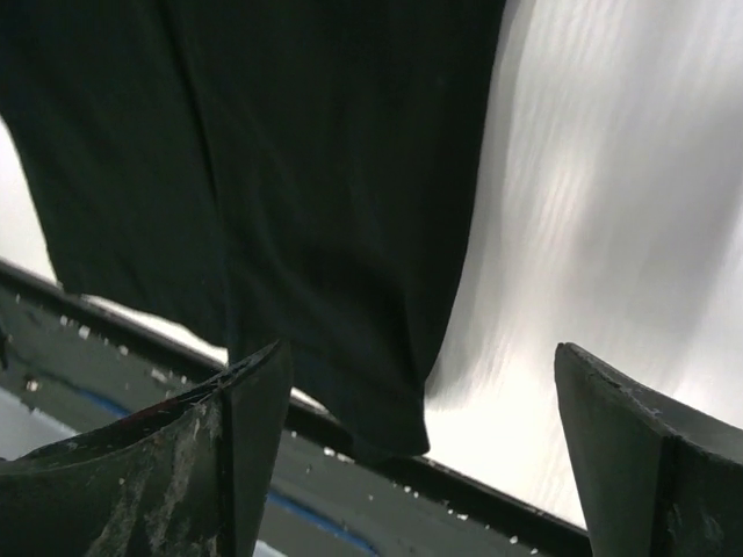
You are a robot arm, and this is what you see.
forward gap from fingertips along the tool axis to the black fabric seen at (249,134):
8.2 cm.
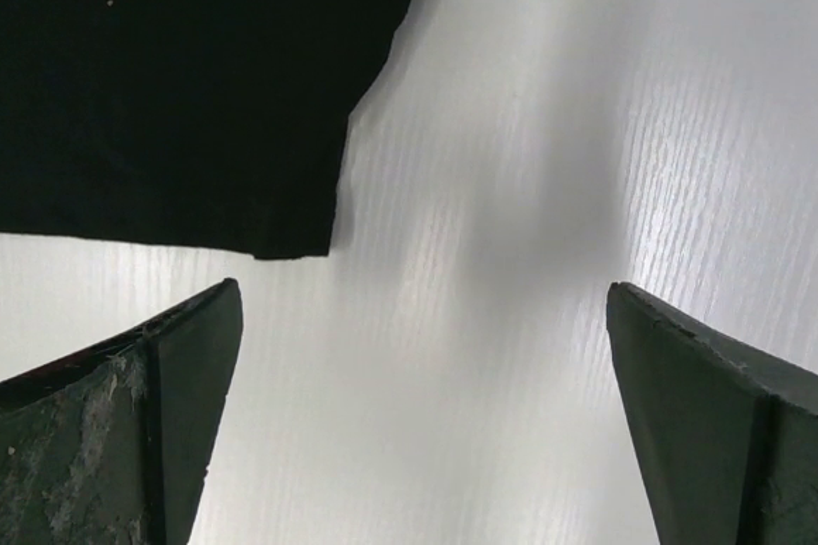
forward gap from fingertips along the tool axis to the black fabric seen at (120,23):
8.9 cm.
